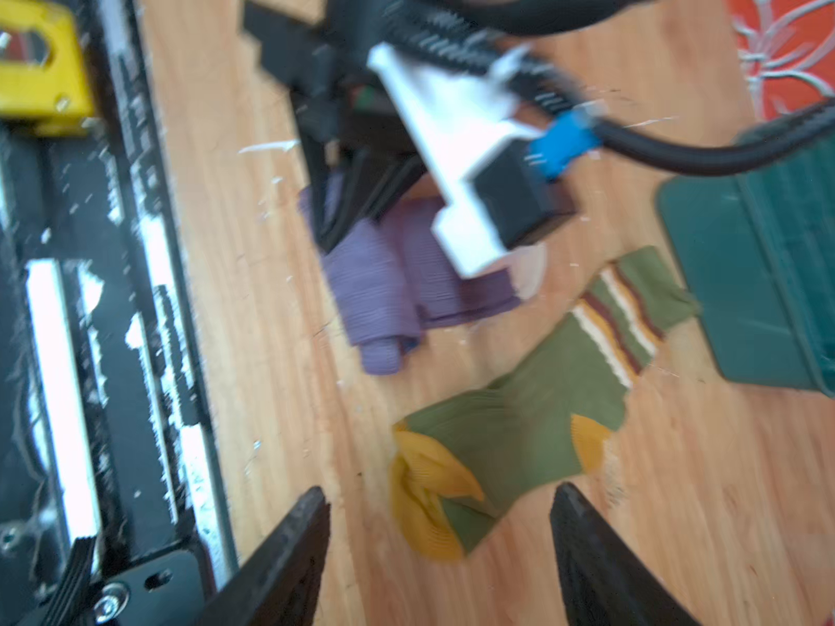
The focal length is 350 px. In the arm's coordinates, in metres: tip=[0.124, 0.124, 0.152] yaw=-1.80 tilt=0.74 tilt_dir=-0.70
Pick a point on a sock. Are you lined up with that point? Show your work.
Sock: pixel (514, 435)
Going straight down, the gripper lands at: (352, 427)
Gap right in the picture ≈ 0.111 m
Gap up in the picture ≈ -0.010 m
Picture right, in the arm's axes = (cos(yaw), sin(yaw)) = (cos(-1.80), sin(-1.80)) = (-0.227, -0.974)
Picture up, in the arm's axes = (-sin(yaw), cos(yaw)) = (0.974, -0.227)
Move = gap right × picture right + gap up × picture up = 0.111 × (-0.227, -0.974) + (-0.010) × (0.974, -0.227) = (-0.035, -0.106) m
New position = tip + move = (0.124, 0.124) + (-0.035, -0.106) = (0.089, 0.018) m
Length of the move = √((-0.035)² + (-0.106)²) = 0.112 m
Lined up (within 0.02 m)? 0.112 ≥ 0.02, so no
